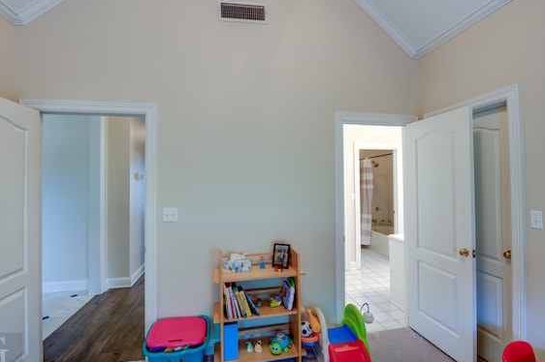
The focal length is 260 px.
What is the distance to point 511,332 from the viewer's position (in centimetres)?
186

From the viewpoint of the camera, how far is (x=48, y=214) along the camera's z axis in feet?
11.7

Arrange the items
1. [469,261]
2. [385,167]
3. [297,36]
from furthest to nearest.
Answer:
[385,167] > [297,36] > [469,261]

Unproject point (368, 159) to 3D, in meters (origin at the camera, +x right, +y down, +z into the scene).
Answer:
(2.17, -0.50, 5.95)

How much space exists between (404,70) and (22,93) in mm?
3262

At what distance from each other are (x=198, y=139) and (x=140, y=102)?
21.3 inches

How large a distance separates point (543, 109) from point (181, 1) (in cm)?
272

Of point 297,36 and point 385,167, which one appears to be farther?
point 385,167

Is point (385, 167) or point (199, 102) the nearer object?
point (199, 102)

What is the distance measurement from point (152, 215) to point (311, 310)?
1532 mm

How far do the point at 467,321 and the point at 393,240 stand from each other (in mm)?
1208

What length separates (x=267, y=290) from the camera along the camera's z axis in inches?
90.7

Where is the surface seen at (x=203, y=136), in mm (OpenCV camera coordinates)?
(-575, -370, 2209)

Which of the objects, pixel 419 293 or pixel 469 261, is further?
pixel 419 293

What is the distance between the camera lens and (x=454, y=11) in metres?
2.00

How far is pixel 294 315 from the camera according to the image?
218 centimetres

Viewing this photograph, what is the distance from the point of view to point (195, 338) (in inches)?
75.2

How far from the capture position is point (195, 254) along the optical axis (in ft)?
7.24

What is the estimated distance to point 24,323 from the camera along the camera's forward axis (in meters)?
1.90

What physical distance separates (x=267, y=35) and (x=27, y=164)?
2086 mm

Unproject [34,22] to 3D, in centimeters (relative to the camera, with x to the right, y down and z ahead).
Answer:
(-183, -123, 205)

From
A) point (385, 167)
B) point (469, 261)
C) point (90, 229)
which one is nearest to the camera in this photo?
point (469, 261)

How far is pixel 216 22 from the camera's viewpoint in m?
2.23
